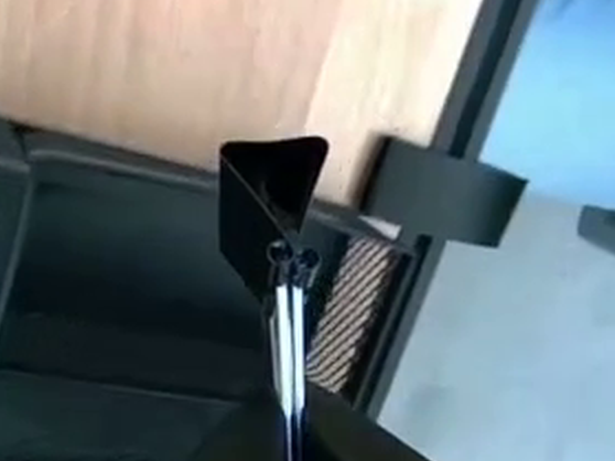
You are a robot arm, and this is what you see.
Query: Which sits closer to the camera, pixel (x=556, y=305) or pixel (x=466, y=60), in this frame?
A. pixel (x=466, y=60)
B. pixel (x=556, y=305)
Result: A. pixel (x=466, y=60)
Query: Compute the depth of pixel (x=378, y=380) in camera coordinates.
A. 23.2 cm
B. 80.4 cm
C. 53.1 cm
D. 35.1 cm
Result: A. 23.2 cm
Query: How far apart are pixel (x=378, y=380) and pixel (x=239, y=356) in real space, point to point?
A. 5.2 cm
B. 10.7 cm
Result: A. 5.2 cm
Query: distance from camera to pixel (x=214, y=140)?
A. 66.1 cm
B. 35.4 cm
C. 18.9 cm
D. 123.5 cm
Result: C. 18.9 cm
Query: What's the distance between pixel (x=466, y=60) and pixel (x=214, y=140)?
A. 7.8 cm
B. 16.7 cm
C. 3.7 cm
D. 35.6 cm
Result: A. 7.8 cm
